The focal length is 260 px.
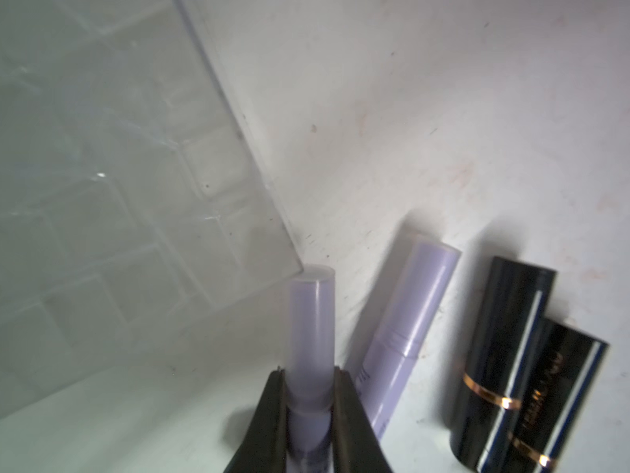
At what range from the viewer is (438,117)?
10.0cm

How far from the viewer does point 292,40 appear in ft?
0.303

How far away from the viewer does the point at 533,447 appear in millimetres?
105

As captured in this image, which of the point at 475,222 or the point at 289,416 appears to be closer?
the point at 289,416

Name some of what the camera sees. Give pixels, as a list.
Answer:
- clear organizer (82, 184)
- lilac lipstick (311, 319)

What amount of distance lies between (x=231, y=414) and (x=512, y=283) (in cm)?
12.0

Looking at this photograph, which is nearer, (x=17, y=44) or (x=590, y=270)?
(x=17, y=44)

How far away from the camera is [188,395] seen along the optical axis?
0.357 feet

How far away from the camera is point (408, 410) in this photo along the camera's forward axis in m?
0.118

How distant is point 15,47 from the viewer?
0.279 feet

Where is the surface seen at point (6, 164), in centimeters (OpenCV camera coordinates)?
(-10.5, -2.3, 8.9)

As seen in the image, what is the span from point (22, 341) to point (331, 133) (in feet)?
0.450

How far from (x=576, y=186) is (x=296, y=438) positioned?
13.7 cm

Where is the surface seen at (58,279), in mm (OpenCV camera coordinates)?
(-94, 15, 96)

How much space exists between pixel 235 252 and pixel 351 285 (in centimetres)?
4.7

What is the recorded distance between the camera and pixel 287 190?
0.100 m

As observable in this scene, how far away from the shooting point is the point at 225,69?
0.302ft
